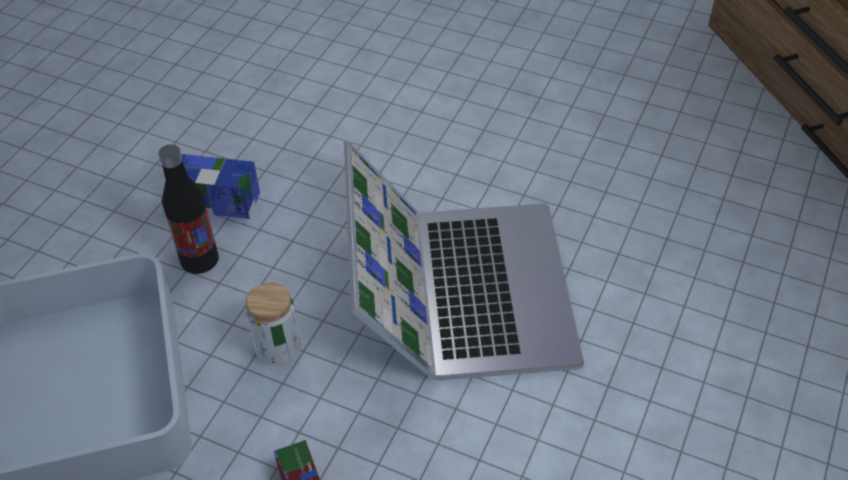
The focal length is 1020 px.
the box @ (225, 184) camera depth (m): 1.61
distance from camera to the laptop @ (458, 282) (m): 1.54
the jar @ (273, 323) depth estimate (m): 1.39
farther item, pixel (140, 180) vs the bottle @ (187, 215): pixel (140, 180)
